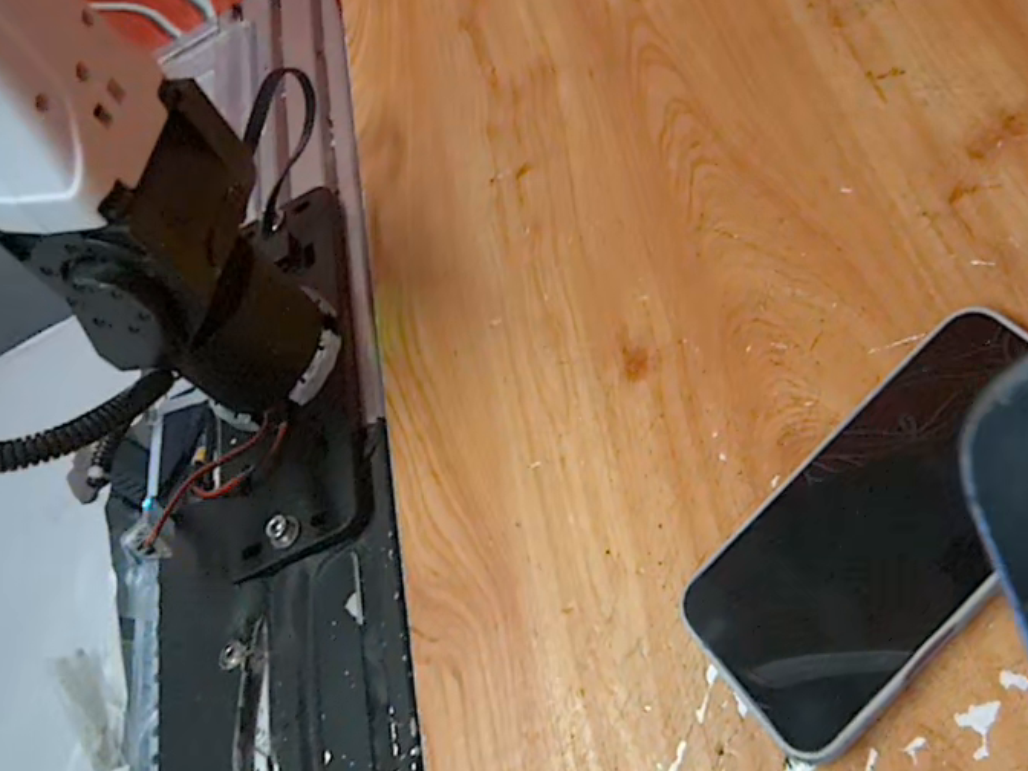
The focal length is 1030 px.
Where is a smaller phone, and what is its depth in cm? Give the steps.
Pixel: (849, 575)
Edges: (815, 450), (975, 607)
Size in pixels = √((975 − 815)² + (607 − 450)²) = 224 px
Physical size ≈ 7.2 cm
Depth = focal length × physical size / size in pixels = 1030 × 7.2 / 224 = 33.1 cm
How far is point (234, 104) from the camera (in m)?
0.628
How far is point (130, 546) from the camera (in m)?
0.420
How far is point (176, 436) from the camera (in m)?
0.491
